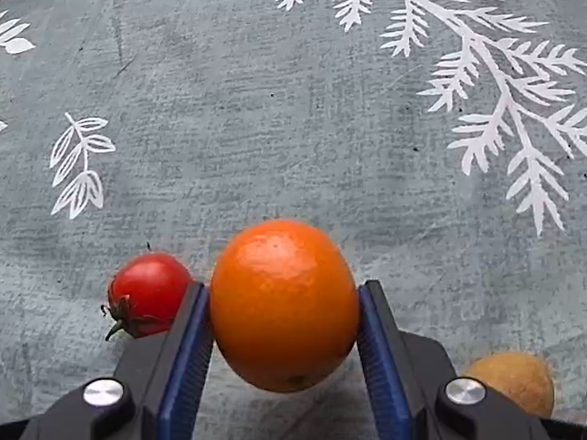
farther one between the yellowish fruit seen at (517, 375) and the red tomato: The red tomato.
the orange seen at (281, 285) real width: 33 millimetres.
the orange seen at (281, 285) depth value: 104 millimetres.
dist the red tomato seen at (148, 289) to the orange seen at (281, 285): 59 millimetres.
